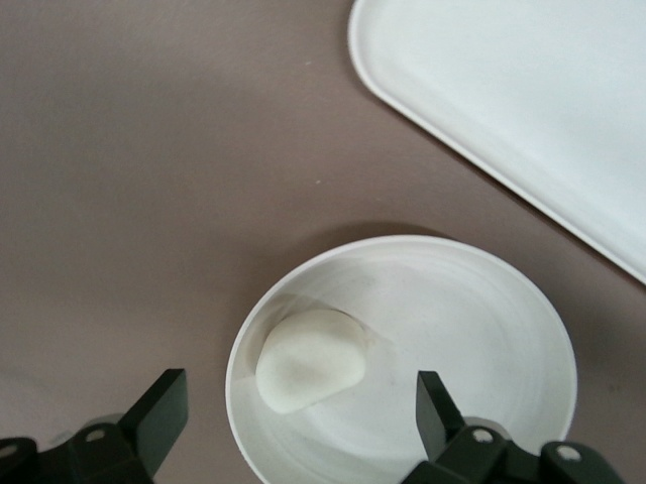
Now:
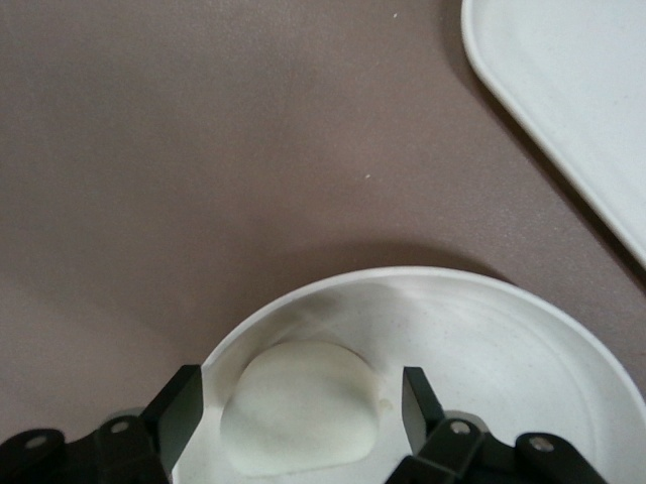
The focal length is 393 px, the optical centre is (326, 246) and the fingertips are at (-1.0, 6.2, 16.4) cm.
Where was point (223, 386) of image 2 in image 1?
[252, 359]
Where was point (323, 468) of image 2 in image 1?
[334, 394]
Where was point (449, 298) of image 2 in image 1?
[401, 256]
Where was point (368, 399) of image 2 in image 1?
[355, 340]
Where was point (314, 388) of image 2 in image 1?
[313, 340]
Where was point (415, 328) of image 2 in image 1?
[381, 283]
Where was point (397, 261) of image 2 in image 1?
[354, 237]
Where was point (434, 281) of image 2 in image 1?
[386, 247]
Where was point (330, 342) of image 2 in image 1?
[322, 308]
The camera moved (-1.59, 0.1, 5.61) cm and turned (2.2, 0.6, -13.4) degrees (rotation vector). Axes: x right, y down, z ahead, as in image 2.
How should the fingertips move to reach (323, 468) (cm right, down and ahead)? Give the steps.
Same point in image 1: (334, 394)
Lens distortion: small
Without the rotation = (334, 394) rotated by (-2.2, -0.6, 13.4) degrees = (293, 409)
Shift in y = 409 - 468 = -59 px
Pixels from centre = 409 - 246 = 163 px
Depth = (focal length * move down - pixels from centre * move ahead) / shift = (393 * 0.1 - 163 * 5.61) / (-59) = (39.3 - 914.43) / (-59) = -875.13 / (-59) = 14.8 cm
Right of the camera = (x - centre x) * depth / focal length = (323 - 326) * 14.8 / 393 = -0.1 cm
Down from the camera = (y - centre y) * depth / focal length = (468 - 246) * 14.8 / 393 = 8.4 cm
From the fingertips = (right, down, depth) - fingertips = (-0.1, 8.4, 14.8) - (-1.0, 6.2, 16.4) = (0.9, 2.2, -1.6) cm
Would closing now pinch that exact spot? no
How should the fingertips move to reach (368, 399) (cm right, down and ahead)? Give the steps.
Same point in image 1: (355, 340)
Lens distortion: small
Without the rotation = (355, 340) rotated by (-2.2, -0.6, 13.4) degrees = (327, 360)
Shift in x = 327 - 368 = -41 px
Pixels from centre = 327 - 326 = 1 px
Depth = (focal length * move right - pixels from centre * move ahead) / shift = (393 * (-1.59) - 1 * 5.61) / (-41) = (-624.87 - 5.61) / (-41) = -630.48 / (-41) = 15.4 cm
Right of the camera = (x - centre x) * depth / focal length = (368 - 326) * 15.4 / 393 = 1.6 cm
Down from the camera = (y - centre y) * depth / focal length = (399 - 246) * 15.4 / 393 = 6.0 cm
From the fingertips = (right, down, depth) - fingertips = (1.6, 6.0, 15.4) - (-1.0, 6.2, 16.4) = (2.6, -0.2, -1.0) cm
Would closing now pinch that exact spot? maybe
